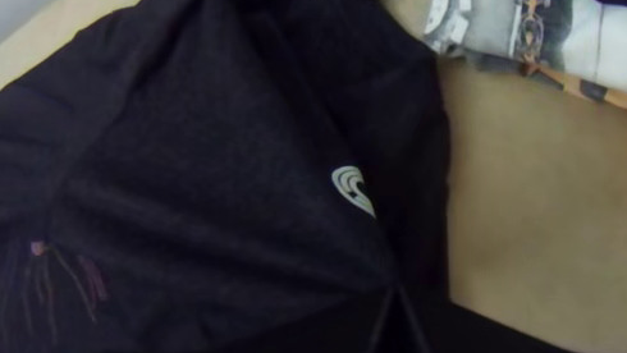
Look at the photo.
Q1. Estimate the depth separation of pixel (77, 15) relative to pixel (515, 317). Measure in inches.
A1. Estimated 7.4 inches.

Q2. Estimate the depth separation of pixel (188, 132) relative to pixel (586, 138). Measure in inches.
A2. Estimated 1.4 inches.

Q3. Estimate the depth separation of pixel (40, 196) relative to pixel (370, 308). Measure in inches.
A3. Estimated 6.8 inches.

